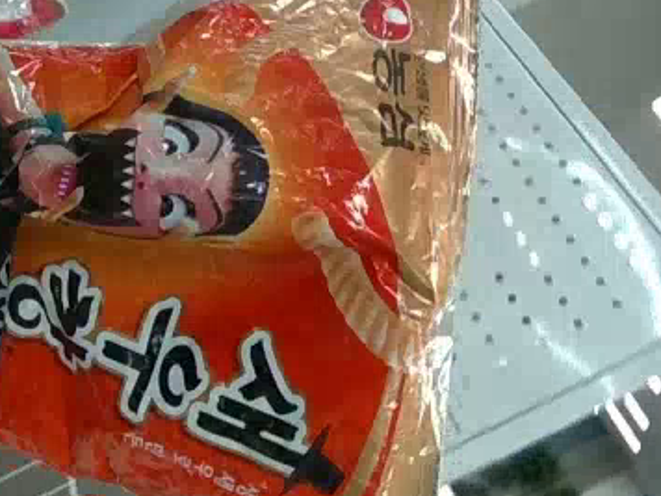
How far away from the viewer does the spot at <240, 184> sit? A rough figure will do. Don't use digits.
One hundred fifty-three millimetres
How far away from the viewer does the spot at <275, 112> sit? A rough figure will do. Don't use digits.
One hundred fifty-eight millimetres
How far away from the viewer does the spot at <220, 415> sit? A rough figure will do. Don't use digits.
One hundred sixty-nine millimetres
How far away from the viewer does the spot at <541, 104> sit? A rough figure will do. Don't use digits.
Five hundred ten millimetres
How far away from the viewer does the spot at <114, 138> sit? A rough figure will do. Don't use digits.
One hundred fifty-five millimetres
How far away from the viewer does the spot at <294, 205> sit? A rough figure will do. Don't use digits.
One hundred fifty-four millimetres
At what distance from the camera does the spot at <260, 452> appear? A rough figure will do. Don't use digits.
One hundred sixty-seven millimetres
If you measured straight from the spot at <294, 205> to the spot at <275, 112> with a ruler, what would you get? A rough figure will do. Don't use digits.
Twenty-one millimetres
